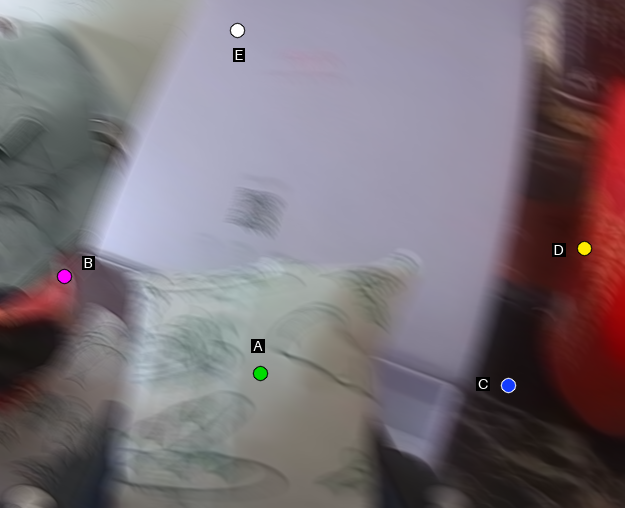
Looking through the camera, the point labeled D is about seven inches away.
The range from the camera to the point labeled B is five inches.
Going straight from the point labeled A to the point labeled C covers seven inches.
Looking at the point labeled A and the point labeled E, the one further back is the point labeled E.
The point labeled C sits nine inches from the camera.
